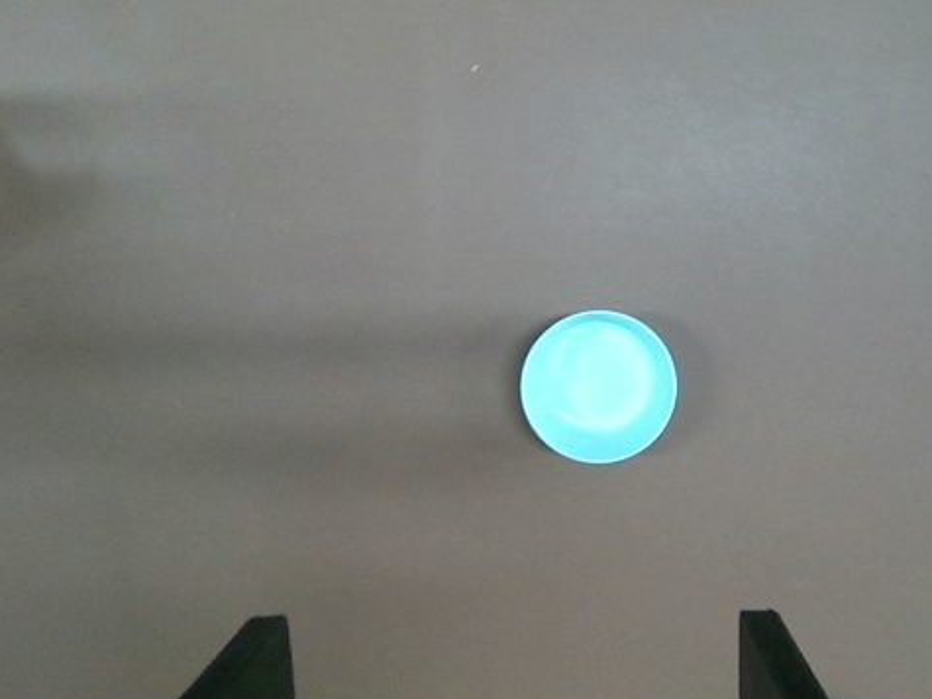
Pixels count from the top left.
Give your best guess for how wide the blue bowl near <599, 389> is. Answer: 4.9 inches
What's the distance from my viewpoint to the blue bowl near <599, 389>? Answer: 24.6 inches
